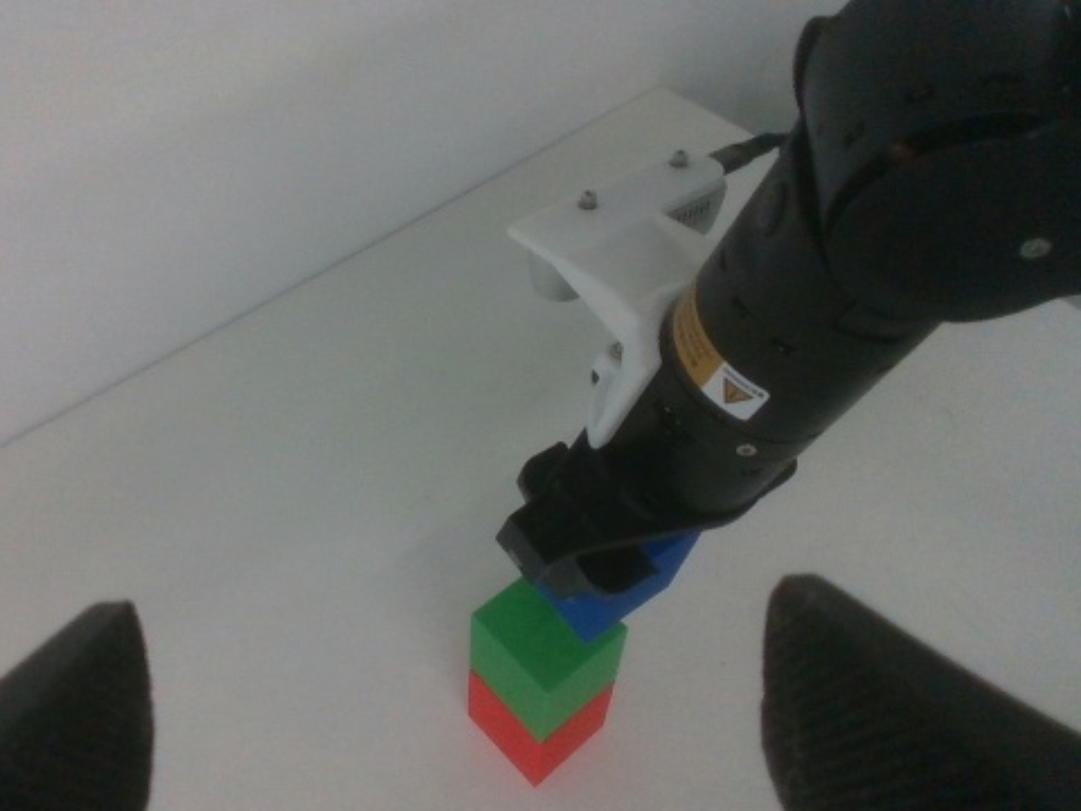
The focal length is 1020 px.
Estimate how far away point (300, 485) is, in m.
0.65
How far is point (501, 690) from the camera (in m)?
0.47
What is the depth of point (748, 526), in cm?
61.1
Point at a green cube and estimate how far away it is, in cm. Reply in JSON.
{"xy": [548, 672], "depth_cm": 42.6}
